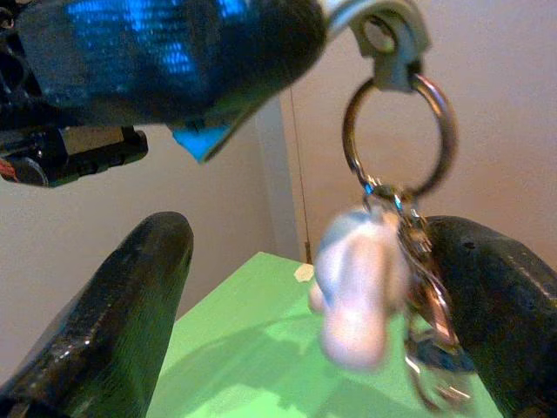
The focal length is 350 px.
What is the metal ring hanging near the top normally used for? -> Holding keys together
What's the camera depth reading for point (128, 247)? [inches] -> 3.0 inches
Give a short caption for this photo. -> Pale charm dangling above a green surface
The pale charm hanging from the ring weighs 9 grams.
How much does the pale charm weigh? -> The pale charm weighs 9 grams.
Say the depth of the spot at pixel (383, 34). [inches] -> 2.8 inches
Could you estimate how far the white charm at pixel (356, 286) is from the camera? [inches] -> 3.5 inches
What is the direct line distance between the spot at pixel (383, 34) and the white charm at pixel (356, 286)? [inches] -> 2.3 inches
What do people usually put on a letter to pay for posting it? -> A postage stamp
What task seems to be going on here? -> Handling a dangling keychain
